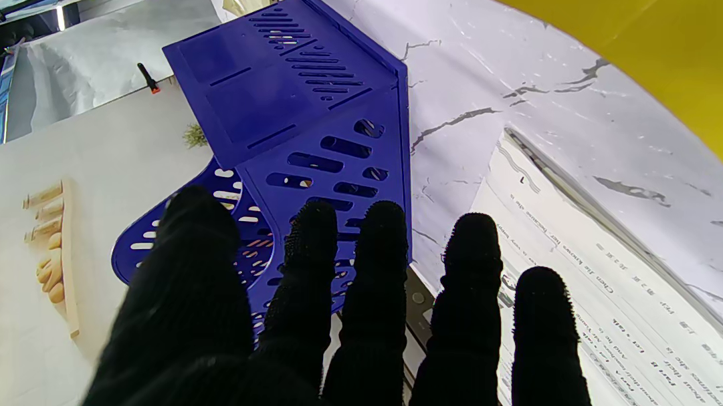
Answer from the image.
[request] Is the white printed booklet seen at column 627, row 308 nearer to the camera than pixel column 628, row 1, or the other way round?
(A) the white printed booklet seen at column 627, row 308
(B) pixel column 628, row 1
[reply] B
[request] camera to pixel column 218, row 272 distance pls
(A) 6.7 cm
(B) 2.1 cm
(C) 11.9 cm
(D) 3.7 cm
[reply] A
[request] How much deeper does pixel column 306, row 153 sit in the image than pixel column 655, row 39?
(A) 31.0 cm
(B) 15.2 cm
[reply] B
[request] How far are pixel column 248, row 159 and pixel column 306, row 153 from each other?
(A) 7.4 cm
(B) 3.9 cm
[reply] B
